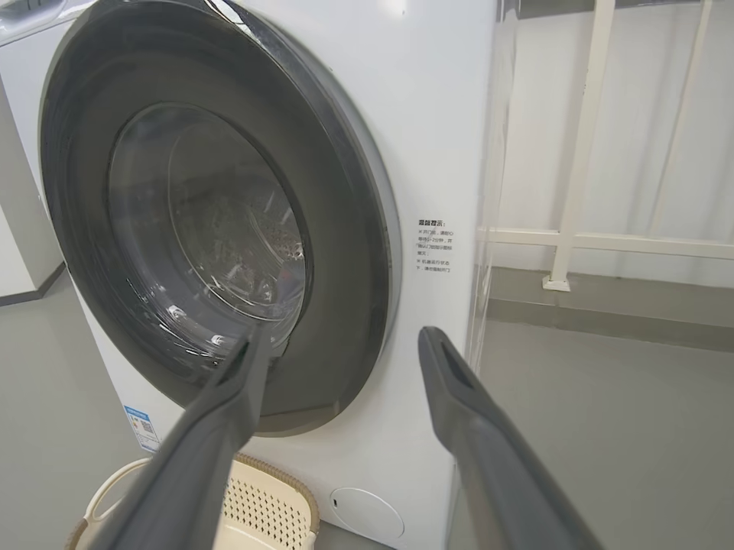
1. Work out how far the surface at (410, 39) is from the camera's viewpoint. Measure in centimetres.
Approximately 26.9 cm.
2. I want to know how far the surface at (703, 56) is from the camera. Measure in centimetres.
Approximately 84.6 cm.
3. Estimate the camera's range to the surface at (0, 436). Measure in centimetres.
Approximately 71.9 cm.
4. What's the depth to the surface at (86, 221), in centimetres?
Approximately 45.1 cm.
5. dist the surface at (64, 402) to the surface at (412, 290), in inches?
Approximately 37.3 in.
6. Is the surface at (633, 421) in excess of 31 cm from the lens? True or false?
True.
